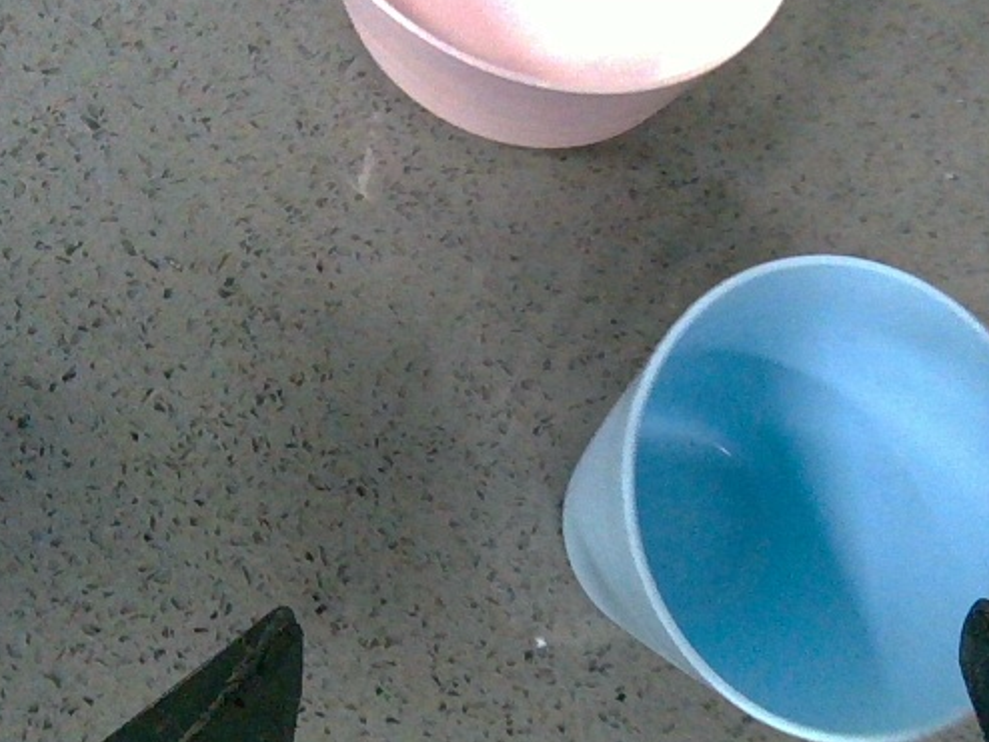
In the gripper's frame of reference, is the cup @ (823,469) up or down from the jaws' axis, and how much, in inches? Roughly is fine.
Move the gripper 1 inch down.
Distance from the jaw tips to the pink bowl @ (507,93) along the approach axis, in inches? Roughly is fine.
4 inches.
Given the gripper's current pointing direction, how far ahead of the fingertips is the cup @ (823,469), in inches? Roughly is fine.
3 inches.
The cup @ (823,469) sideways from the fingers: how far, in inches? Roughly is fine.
Right 2 inches.
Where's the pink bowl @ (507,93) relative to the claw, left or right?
Left.
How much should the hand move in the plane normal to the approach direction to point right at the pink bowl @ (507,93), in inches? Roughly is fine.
Left 1 inch, up 2 inches.
